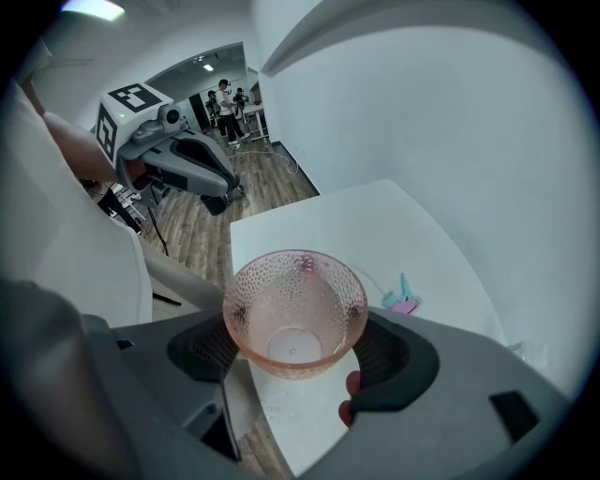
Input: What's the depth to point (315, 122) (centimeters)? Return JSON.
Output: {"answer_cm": 103.1}
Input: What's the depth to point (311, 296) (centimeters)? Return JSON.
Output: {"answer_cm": 9.6}
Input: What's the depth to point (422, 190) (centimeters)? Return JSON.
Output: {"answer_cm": 40.2}
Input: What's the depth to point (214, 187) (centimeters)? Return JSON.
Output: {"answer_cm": 13.3}
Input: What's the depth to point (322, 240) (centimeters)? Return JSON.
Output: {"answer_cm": 35.4}
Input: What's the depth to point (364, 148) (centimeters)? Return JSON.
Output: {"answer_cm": 63.4}
